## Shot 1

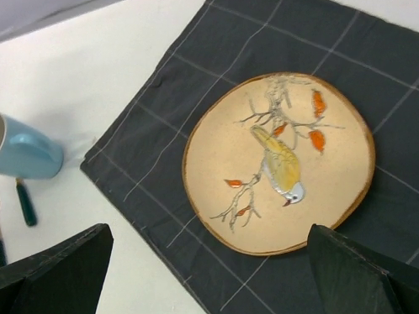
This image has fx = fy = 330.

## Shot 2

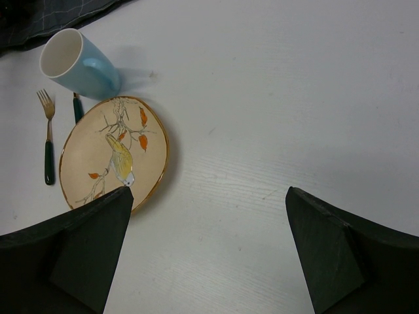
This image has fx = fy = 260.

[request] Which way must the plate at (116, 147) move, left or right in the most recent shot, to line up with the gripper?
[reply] right
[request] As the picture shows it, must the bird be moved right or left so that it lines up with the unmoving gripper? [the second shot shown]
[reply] right
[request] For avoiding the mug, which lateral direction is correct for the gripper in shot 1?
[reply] right
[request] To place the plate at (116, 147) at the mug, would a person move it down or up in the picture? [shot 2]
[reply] up
